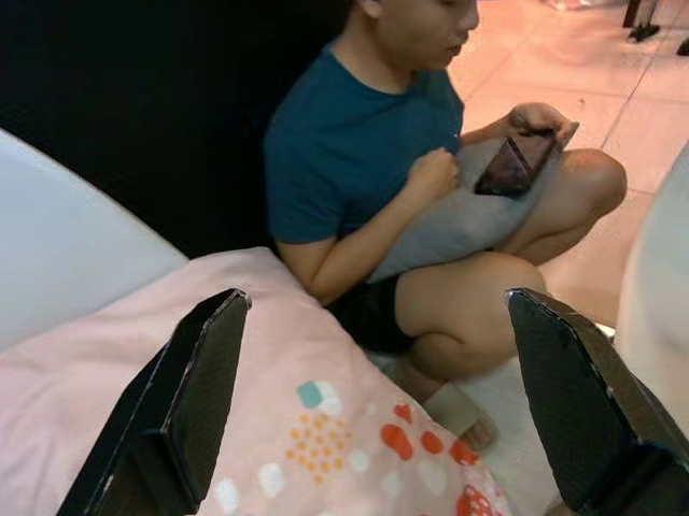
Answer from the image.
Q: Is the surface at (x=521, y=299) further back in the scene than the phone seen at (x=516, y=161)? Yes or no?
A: no
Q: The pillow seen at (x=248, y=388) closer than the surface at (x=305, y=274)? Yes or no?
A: yes
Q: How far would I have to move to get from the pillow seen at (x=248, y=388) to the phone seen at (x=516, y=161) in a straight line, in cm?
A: 49.0 cm
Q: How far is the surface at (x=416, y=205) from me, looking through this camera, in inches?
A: 26.1 in
